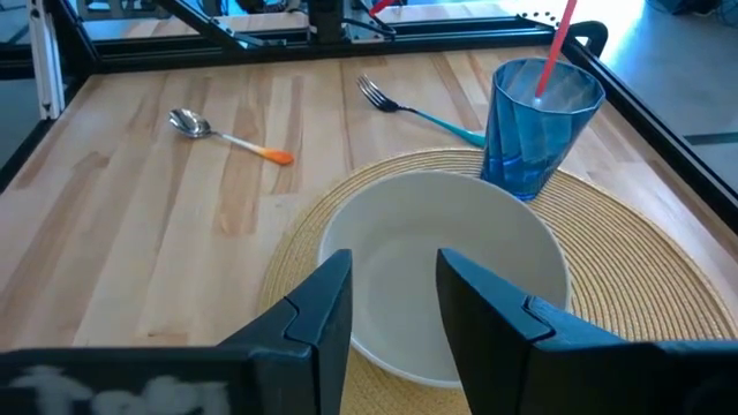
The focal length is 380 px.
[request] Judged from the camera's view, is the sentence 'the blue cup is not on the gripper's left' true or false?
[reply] True.
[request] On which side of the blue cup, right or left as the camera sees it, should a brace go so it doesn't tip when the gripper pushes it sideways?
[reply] Right.
